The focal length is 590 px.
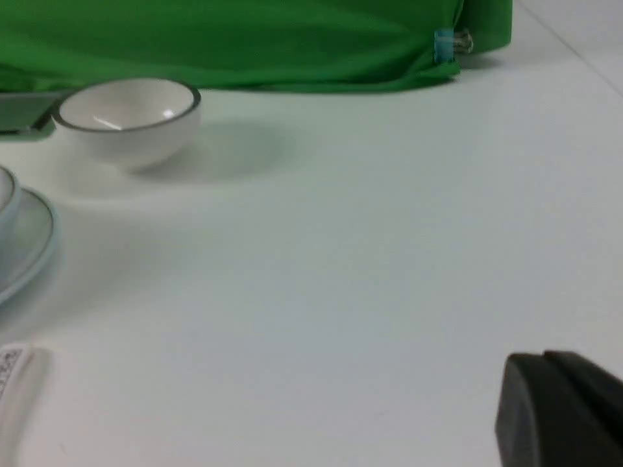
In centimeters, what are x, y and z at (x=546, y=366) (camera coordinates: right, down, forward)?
(4.4, 2.5, 11.0)

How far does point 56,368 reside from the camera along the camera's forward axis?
12.11 inches

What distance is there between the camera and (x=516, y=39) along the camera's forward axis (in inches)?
28.52

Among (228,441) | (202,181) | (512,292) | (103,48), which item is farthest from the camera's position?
(103,48)

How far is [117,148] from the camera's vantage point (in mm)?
423

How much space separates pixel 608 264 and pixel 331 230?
0.180 meters

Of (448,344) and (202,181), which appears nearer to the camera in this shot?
(448,344)

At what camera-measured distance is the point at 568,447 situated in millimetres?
84

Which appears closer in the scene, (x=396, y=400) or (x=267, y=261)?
(x=396, y=400)

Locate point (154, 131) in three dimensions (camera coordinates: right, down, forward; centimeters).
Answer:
(-11.2, -7.3, 42.1)

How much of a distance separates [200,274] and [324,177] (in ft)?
0.464

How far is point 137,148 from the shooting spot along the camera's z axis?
0.426 metres

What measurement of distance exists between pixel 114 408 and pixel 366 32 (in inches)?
17.58

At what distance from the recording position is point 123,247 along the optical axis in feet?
1.287

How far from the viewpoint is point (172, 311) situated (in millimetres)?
343

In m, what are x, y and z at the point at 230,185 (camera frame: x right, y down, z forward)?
(-0.063, -0.037, 0.455)

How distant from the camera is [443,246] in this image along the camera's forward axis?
0.392 meters

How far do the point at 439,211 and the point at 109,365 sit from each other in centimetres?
24.6

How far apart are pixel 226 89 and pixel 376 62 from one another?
0.157m

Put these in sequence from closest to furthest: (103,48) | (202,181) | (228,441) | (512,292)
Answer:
1. (228,441)
2. (512,292)
3. (202,181)
4. (103,48)

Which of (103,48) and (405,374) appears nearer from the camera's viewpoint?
(405,374)

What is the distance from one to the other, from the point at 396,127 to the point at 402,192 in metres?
0.109

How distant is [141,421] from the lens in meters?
0.281
